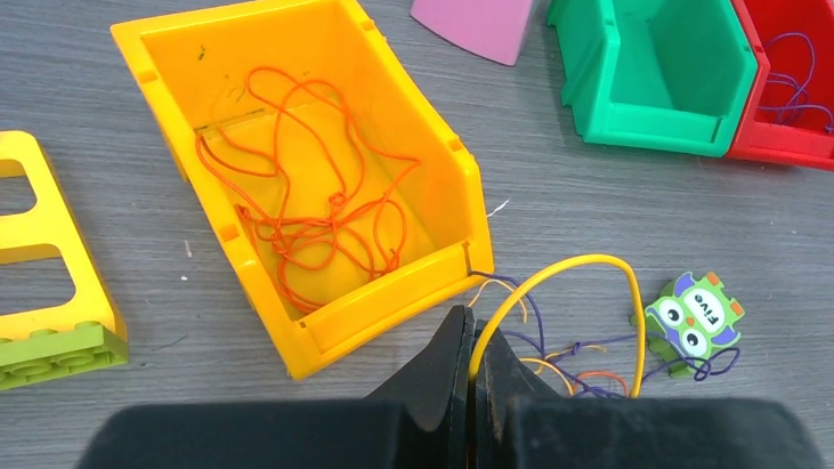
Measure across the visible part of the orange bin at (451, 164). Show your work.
Physical span ≈ 11.8 cm
Opposite edges: (202, 206), (418, 89)
Apparent span = sqrt((418 - 202)^2 + (206 - 89)^2) = 246 px
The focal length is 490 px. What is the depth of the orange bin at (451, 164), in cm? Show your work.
Depth = focal length * physical span / apparent span = 490 * 11.8 / 246 = 23.5 cm
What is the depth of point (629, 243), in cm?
35.3
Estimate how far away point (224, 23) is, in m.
0.25
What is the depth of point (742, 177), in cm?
41.5
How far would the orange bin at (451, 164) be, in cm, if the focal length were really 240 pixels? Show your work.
Depth = focal length * physical span / apparent span = 240 * 11.8 / 246 = 11.5 cm
